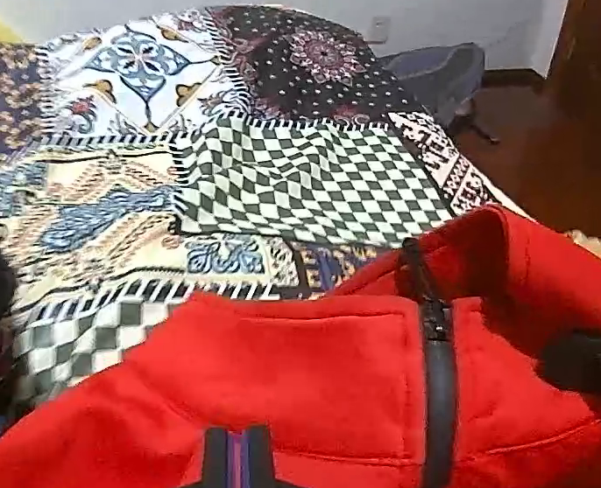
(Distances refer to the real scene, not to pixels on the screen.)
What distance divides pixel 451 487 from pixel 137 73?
0.471 meters

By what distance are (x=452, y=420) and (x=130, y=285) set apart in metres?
0.210

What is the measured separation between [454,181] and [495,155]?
1.141 meters

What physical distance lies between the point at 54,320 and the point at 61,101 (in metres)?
0.262

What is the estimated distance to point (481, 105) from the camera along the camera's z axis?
5.896 ft

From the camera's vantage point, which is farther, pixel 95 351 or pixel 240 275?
pixel 240 275

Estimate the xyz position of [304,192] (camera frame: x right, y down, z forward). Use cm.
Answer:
(0.4, -4.4, 46.0)

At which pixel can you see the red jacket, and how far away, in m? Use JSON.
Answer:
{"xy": [324, 374], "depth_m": 0.156}

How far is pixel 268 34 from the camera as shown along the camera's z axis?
0.599 meters

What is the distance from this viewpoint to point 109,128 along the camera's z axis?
17.85 inches

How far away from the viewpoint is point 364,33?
153.8cm

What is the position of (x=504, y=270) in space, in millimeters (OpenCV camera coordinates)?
(61, 7, 152)

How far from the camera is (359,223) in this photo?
0.449 meters

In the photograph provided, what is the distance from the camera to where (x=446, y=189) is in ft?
1.699

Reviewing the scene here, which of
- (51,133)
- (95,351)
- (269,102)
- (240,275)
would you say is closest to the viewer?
(95,351)

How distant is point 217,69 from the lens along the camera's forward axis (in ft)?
1.785

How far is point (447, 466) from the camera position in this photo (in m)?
0.139

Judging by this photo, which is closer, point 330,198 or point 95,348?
point 95,348
